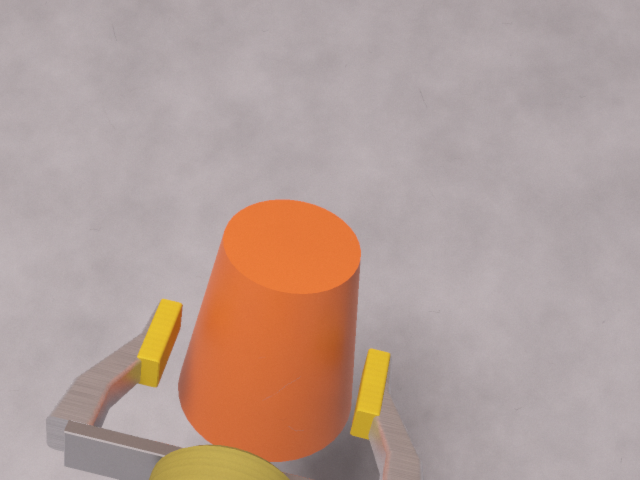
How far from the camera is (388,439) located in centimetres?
41.1

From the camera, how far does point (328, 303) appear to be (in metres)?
0.418

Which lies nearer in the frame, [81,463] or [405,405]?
[81,463]

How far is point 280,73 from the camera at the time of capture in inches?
32.03

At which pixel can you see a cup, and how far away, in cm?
[276,333], 42.0 cm

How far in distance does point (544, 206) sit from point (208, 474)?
1.482ft

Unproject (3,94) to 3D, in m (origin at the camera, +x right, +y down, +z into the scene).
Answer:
(-0.241, -0.111, 0.815)

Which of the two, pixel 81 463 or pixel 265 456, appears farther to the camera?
pixel 265 456

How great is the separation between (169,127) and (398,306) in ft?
0.724

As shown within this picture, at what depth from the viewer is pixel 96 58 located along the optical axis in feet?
2.711

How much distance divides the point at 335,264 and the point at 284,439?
83mm

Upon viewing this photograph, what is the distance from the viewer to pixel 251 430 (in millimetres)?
450

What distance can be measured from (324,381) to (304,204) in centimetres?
7.4

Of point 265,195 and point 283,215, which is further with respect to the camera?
point 265,195

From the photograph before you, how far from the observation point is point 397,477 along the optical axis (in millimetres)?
397

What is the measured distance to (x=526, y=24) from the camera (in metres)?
0.824

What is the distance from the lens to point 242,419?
448 millimetres

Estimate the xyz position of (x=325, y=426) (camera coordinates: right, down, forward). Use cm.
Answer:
(0.2, 8.1, 46.2)
